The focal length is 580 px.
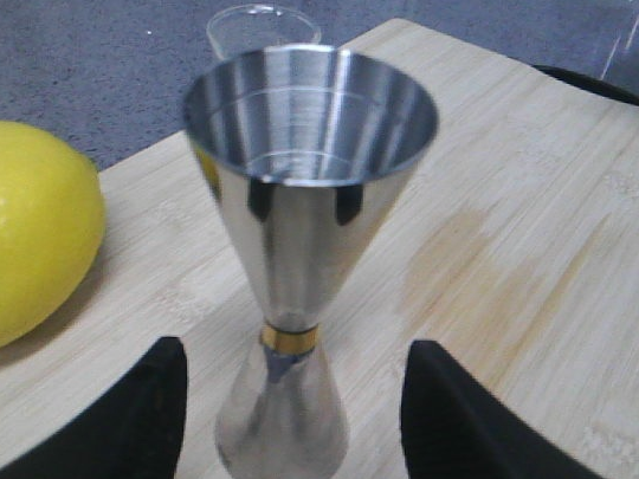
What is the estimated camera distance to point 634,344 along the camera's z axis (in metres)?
0.219

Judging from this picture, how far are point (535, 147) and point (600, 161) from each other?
3.2 centimetres

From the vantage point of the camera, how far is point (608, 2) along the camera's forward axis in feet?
1.672

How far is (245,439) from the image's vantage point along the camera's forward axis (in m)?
0.169

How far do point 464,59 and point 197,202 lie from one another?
8.36 inches

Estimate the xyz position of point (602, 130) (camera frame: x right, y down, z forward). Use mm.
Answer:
(154, -59, 323)

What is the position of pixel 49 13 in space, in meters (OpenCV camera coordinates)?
(-0.203, -0.170, 0.429)

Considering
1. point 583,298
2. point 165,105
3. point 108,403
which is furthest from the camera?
point 165,105

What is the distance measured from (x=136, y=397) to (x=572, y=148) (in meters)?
0.281

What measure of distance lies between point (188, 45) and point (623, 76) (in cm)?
30.5

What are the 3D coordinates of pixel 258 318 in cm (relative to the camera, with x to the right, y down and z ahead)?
(-2.2, 2.9, 21.6)

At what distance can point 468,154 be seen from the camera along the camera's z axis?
0.299m

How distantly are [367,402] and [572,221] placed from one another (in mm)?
136

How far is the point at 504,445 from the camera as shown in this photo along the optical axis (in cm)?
8.0

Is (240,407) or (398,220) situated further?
(398,220)

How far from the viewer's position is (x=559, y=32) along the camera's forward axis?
45.9 centimetres

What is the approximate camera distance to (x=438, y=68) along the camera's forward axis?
0.365m

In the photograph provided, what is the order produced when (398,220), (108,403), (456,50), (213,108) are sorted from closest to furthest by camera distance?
1. (108,403)
2. (213,108)
3. (398,220)
4. (456,50)

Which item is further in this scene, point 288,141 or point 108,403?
point 288,141

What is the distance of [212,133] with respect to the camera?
0.107 m

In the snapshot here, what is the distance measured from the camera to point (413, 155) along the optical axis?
10.1 cm

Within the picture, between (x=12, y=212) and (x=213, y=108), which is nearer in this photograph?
(x=213, y=108)

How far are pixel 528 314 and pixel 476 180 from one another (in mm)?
82
